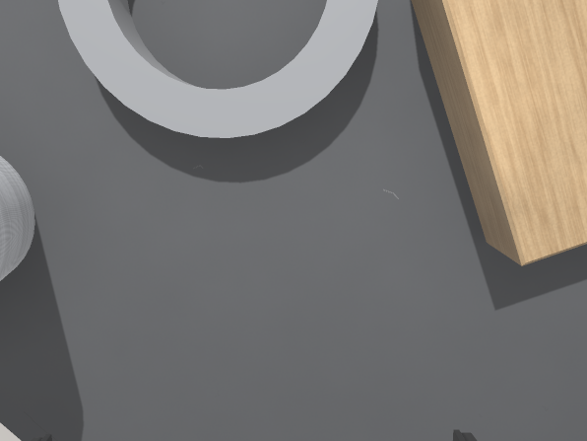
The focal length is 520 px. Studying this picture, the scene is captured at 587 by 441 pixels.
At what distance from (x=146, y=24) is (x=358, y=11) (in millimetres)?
82

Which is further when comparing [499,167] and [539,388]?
[539,388]

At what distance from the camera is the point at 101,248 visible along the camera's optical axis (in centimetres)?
21.7

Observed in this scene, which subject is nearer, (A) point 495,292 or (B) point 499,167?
(B) point 499,167

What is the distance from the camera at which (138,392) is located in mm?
230

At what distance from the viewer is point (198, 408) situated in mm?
231

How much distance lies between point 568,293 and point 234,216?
14.3 centimetres

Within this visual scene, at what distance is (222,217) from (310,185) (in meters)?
0.04

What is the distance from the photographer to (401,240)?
0.21 meters

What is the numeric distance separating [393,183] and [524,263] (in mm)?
58

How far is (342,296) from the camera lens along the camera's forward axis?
0.22 metres

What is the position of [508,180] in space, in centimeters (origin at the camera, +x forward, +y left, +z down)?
(17.3, -7.1, -1.3)

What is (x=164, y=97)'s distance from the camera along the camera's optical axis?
0.595ft

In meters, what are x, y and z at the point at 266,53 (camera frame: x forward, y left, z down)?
(0.201, 0.010, -0.064)

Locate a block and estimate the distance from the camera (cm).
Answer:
[524, 110], 16.8 cm

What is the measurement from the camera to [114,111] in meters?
0.21

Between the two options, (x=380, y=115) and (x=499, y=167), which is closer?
(x=499, y=167)

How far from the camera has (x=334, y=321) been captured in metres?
0.22
